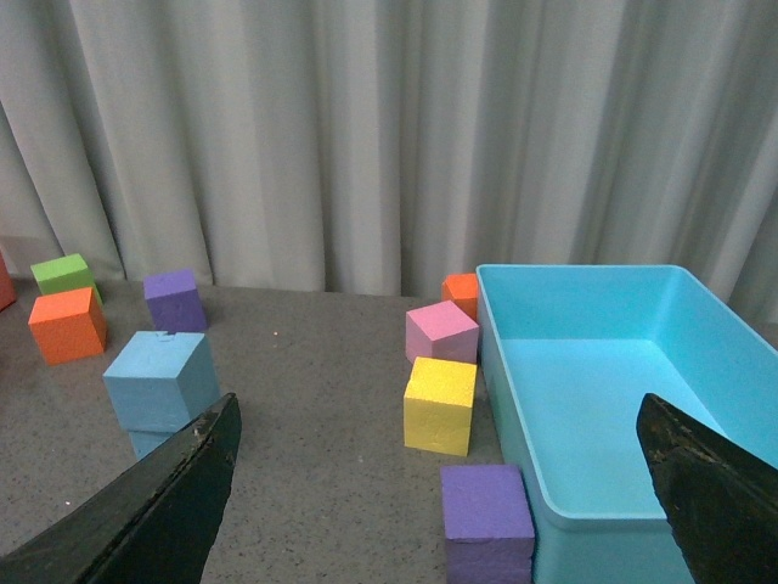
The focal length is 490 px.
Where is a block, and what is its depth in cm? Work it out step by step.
Pixel: (439, 398)
Endpoints: (433, 450), (443, 360)
Span in the image = √((443 − 433)² + (450 − 360)²) = 91 px
Actual span ≈ 8.3 cm
Depth = focal length × actual span ÷ span in the image = 490 × 8.3 ÷ 91 = 44.7 cm
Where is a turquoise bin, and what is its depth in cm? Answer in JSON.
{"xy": [581, 340], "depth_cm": 60.3}
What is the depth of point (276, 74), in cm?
56.8
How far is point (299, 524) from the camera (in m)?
0.387
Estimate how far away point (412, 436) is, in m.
0.447
